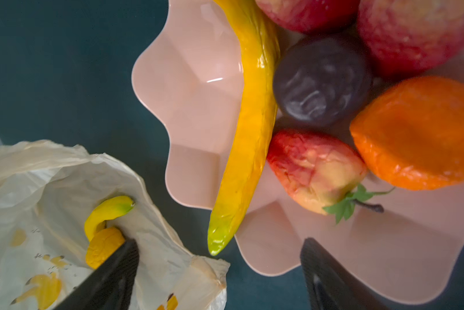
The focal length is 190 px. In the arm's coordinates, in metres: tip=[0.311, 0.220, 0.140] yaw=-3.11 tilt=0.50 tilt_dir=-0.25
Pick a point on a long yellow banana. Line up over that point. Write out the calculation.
Long yellow banana: pixel (253, 27)
Where the gripper would land: (255, 181)
Gap right in the picture ≈ -0.011 m
Gap up in the picture ≈ 0.104 m
Picture right, in the arm's axes = (cos(yaw), sin(yaw)) = (cos(-3.11), sin(-3.11)) = (-1.000, -0.032)
Picture up, in the arm's axes = (-sin(yaw), cos(yaw)) = (0.032, -1.000)
Move = gap right × picture right + gap up × picture up = -0.011 × (-1.000, -0.032) + 0.104 × (0.032, -1.000) = (0.014, -0.104) m
Goal = tip + move = (0.311, 0.220) + (0.014, -0.104) = (0.325, 0.116) m
Distance to move = √(0.014² + (-0.104)²) = 0.105 m
Lined up already (within 0.02 m)? 0.105 ≥ 0.02, so no
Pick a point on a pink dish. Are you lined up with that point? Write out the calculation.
Pink dish: pixel (399, 248)
Where the gripper would land: (255, 181)
Gap right in the picture ≈ 0.096 m
Gap up in the picture ≈ -0.023 m
Picture right, in the arm's axes = (cos(yaw), sin(yaw)) = (cos(-3.11), sin(-3.11)) = (-1.000, -0.032)
Picture up, in the arm's axes = (-sin(yaw), cos(yaw)) = (0.032, -1.000)
Move = gap right × picture right + gap up × picture up = 0.096 × (-1.000, -0.032) + (-0.023) × (0.032, -1.000) = (-0.097, 0.020) m
Goal = tip + move = (0.311, 0.220) + (-0.097, 0.020) = (0.214, 0.240) m
Distance to move = √((-0.097)² + 0.020²) = 0.099 m
Lined up (within 0.02 m)? 0.099 ≥ 0.02, so no
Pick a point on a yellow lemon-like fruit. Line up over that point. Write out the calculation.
Yellow lemon-like fruit: pixel (109, 239)
Where the gripper would land: (255, 181)
Gap right in the picture ≈ -0.229 m
Gap up in the picture ≈ -0.164 m
Picture right, in the arm's axes = (cos(yaw), sin(yaw)) = (cos(-3.11), sin(-3.11)) = (-1.000, -0.032)
Picture up, in the arm's axes = (-sin(yaw), cos(yaw)) = (0.032, -1.000)
Move = gap right × picture right + gap up × picture up = -0.229 × (-1.000, -0.032) + (-0.164) × (0.032, -1.000) = (0.224, 0.171) m
Goal = tip + move = (0.311, 0.220) + (0.224, 0.171) = (0.535, 0.391) m
Distance to move = √(0.224² + 0.171²) = 0.282 m
Lined up already (within 0.02 m)? 0.282 ≥ 0.02, so no
